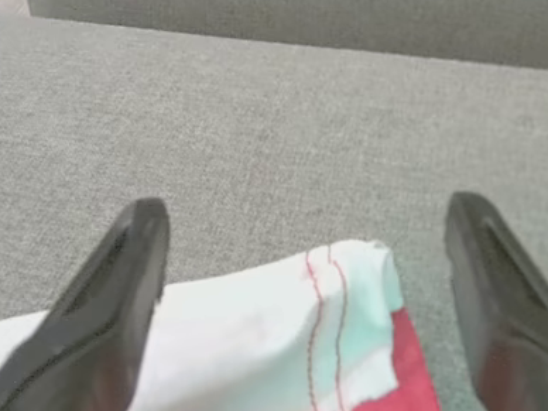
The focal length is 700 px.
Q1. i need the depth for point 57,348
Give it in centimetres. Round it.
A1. ~8 centimetres

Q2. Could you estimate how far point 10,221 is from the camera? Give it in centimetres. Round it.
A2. ~18 centimetres

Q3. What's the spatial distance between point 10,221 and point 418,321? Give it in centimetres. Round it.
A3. ~10 centimetres

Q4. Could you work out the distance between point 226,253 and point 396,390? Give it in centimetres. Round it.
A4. ~5 centimetres

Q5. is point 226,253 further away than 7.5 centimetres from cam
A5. Yes

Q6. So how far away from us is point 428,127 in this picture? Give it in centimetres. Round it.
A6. ~19 centimetres

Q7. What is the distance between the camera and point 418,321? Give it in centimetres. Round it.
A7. ~15 centimetres

